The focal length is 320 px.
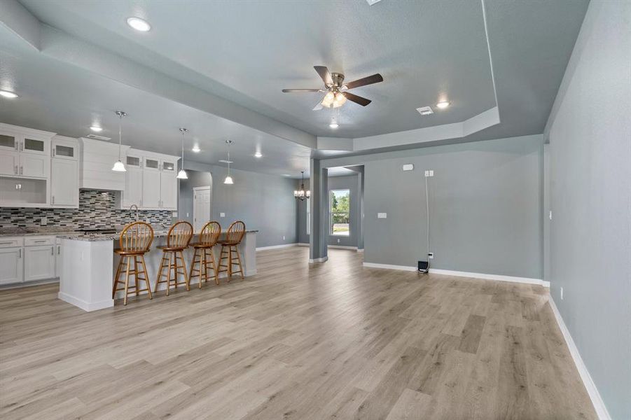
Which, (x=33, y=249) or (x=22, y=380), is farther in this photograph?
(x=33, y=249)

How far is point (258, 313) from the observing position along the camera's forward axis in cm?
371

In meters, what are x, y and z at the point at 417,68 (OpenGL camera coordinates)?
(1.15, 1.60, -3.57)

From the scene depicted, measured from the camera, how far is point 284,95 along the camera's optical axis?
4375 millimetres

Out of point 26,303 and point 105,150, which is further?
point 105,150

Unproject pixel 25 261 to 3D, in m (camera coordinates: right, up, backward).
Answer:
(-4.57, -0.81, -4.99)

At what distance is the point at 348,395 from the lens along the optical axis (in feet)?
6.68

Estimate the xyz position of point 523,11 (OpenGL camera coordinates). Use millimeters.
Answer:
(1413, 1348, -2148)

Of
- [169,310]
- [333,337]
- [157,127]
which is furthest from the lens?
[157,127]

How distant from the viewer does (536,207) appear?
5.41 m

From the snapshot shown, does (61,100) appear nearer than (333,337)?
No

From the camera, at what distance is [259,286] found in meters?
5.09

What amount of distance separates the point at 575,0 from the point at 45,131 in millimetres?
7066

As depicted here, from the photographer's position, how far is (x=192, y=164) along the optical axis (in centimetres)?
853

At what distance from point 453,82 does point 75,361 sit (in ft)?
15.7

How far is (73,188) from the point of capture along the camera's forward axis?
19.2 ft

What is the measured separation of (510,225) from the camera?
5.64 m

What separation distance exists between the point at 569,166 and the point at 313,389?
9.62ft

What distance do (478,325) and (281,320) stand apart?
2120mm

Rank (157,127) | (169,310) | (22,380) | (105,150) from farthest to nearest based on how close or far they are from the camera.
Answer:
(105,150) → (157,127) → (169,310) → (22,380)

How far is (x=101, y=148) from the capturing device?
6.12m

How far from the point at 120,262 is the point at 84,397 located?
2576mm

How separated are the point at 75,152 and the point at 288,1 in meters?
5.49
